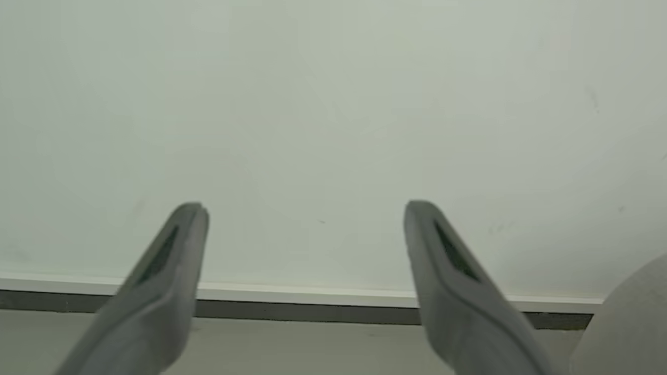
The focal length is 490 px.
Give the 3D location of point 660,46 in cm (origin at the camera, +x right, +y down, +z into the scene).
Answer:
(45.1, -19.6, 69.8)

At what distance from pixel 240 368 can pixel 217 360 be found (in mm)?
38

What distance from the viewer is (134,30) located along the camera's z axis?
1.896 feet

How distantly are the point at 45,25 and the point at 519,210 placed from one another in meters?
0.721

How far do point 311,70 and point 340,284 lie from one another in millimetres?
362

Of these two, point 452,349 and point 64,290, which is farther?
point 64,290

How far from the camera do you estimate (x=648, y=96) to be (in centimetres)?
73.4

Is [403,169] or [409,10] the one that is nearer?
[409,10]

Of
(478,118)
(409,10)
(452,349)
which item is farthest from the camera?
(478,118)

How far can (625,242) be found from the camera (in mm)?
867

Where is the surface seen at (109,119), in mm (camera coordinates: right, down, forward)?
(-294, -90, 624)

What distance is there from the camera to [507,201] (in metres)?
0.785

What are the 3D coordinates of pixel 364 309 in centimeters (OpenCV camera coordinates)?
(5.1, 20.6, 84.4)

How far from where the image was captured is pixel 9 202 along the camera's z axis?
65.5 cm

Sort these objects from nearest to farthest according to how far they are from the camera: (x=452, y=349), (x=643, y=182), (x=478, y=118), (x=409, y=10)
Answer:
1. (x=452, y=349)
2. (x=409, y=10)
3. (x=478, y=118)
4. (x=643, y=182)

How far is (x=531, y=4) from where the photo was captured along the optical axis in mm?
643

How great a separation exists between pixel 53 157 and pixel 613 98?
2.589 ft

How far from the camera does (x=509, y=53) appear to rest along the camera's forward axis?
671mm

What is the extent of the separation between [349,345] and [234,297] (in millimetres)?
202

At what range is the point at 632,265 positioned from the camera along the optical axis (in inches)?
35.29

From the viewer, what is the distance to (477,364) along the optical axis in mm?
77

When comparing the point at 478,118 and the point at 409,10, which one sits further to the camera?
the point at 478,118

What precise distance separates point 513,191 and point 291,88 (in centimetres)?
38.2
